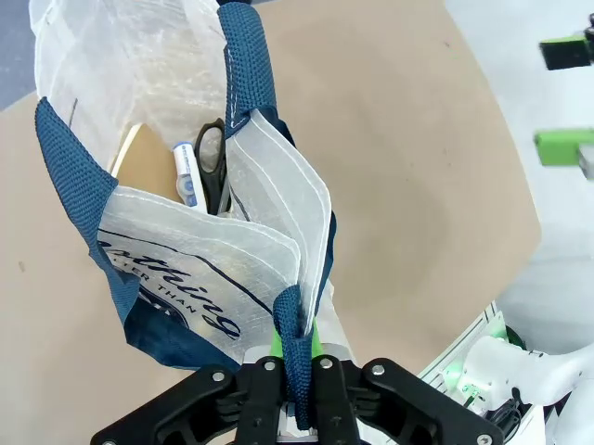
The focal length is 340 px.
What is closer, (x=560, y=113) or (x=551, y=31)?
(x=551, y=31)

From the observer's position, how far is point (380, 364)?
0.100 metres

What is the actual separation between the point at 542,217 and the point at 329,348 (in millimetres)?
769

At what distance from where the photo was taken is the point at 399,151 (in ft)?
1.495

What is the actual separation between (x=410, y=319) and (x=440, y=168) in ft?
0.766

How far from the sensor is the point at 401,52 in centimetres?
46.9

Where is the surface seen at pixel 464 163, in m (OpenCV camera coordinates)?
(0.279, -0.105, 0.505)

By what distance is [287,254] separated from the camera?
116mm

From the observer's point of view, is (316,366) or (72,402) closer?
(316,366)

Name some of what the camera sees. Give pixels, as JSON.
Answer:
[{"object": "white tube", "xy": [187, 175]}, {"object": "brown box", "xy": [149, 167]}]

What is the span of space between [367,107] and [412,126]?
8.2cm

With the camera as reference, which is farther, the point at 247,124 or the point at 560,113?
the point at 560,113

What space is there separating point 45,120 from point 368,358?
1.459 feet

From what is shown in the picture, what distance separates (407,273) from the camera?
454mm

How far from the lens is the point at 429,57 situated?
0.491 metres

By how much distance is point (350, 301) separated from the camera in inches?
16.57

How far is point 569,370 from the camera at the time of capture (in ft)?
1.478

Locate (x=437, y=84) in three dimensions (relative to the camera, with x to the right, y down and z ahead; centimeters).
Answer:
(23.6, -23.7, 49.3)
